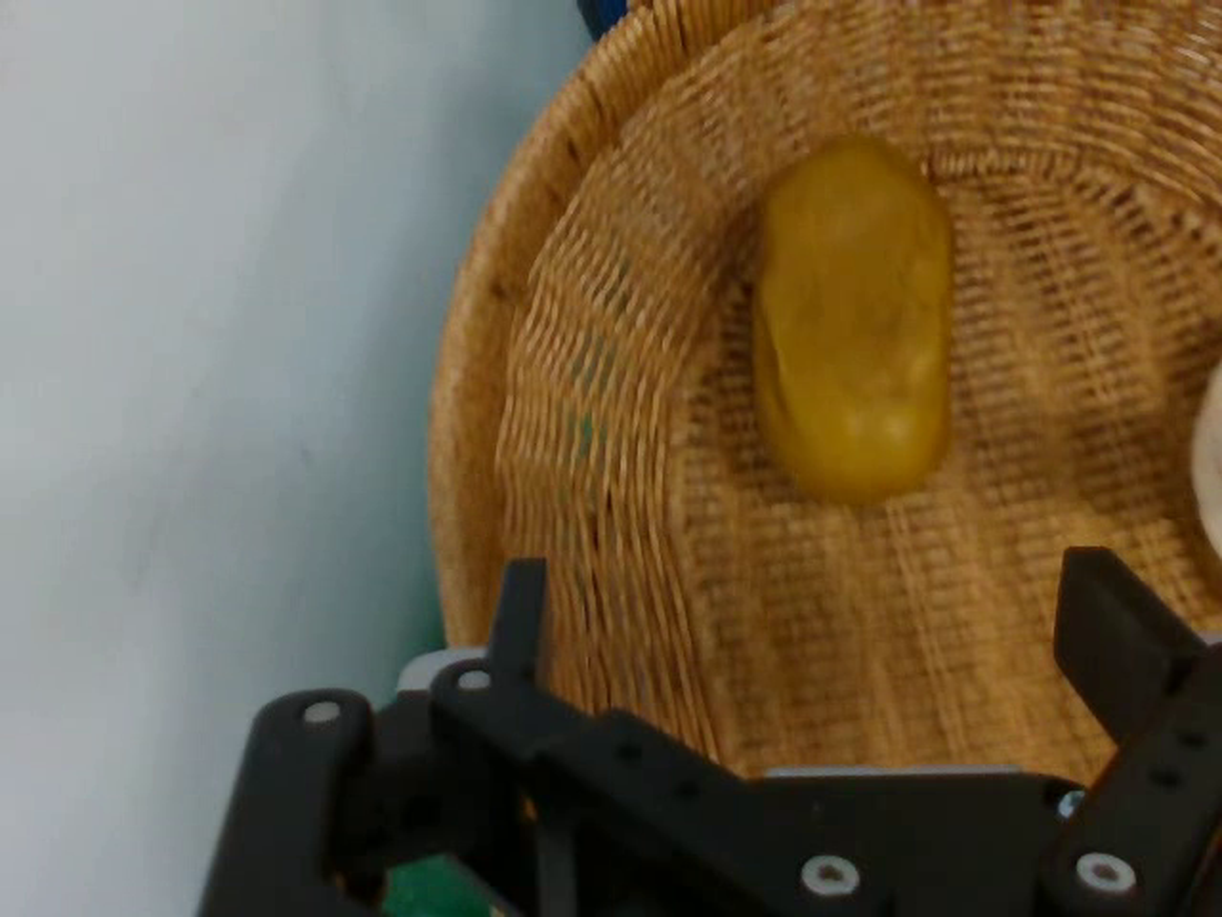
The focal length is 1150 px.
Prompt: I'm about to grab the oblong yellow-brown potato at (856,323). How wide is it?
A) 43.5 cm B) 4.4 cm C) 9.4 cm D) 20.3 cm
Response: B) 4.4 cm

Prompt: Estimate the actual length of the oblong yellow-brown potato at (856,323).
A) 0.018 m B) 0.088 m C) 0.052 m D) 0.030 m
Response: B) 0.088 m

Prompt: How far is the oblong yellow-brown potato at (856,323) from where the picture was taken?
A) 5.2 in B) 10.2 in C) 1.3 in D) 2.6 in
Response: B) 10.2 in

